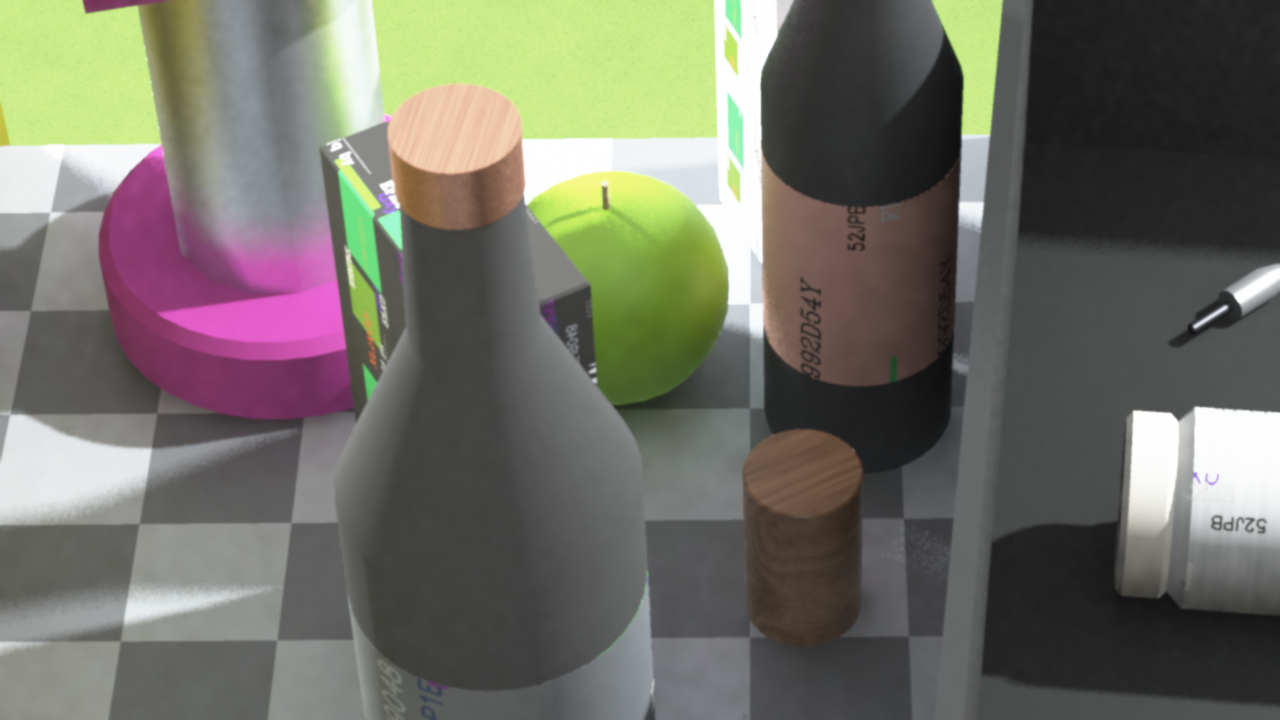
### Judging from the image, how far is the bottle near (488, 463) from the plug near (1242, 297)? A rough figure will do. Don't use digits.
Forty centimetres

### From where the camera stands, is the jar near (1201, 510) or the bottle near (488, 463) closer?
The bottle

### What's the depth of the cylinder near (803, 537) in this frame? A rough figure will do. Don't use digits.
One hundred four centimetres

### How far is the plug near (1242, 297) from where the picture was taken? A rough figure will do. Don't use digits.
One hundred sixteen centimetres

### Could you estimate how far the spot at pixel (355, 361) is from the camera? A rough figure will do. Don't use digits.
One hundred two centimetres

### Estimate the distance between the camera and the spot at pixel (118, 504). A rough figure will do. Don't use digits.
One hundred thirteen centimetres

